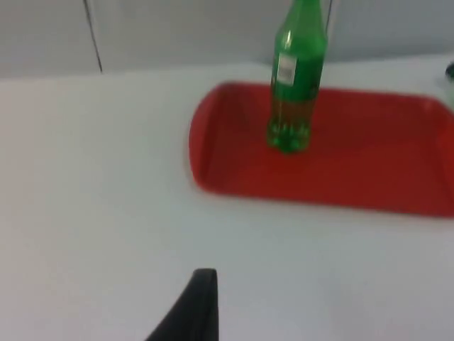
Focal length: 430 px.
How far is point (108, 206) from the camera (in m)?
0.528
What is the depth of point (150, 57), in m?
0.750
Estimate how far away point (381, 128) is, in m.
0.645
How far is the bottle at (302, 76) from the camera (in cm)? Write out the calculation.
Physical size ≈ 5.7 cm
Edge pixels: (272, 73), (320, 78)
Size in the image = √((320 − 272)² + (78 − 73)²) = 48 px
Depth = focal length × physical size / size in the image = 430 × 5.7 / 48 = 51.1 cm
